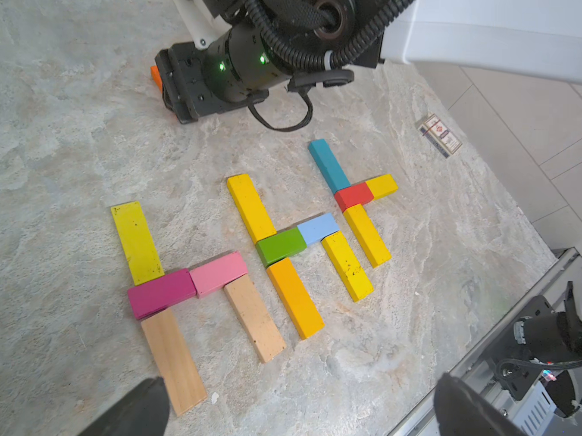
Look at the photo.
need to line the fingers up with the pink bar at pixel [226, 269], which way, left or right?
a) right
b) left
b
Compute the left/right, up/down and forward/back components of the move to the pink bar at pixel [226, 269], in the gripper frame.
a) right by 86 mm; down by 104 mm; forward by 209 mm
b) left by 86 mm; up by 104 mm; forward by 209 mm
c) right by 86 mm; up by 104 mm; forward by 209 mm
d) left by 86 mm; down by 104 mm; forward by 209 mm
d
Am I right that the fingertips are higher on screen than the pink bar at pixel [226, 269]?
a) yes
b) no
b
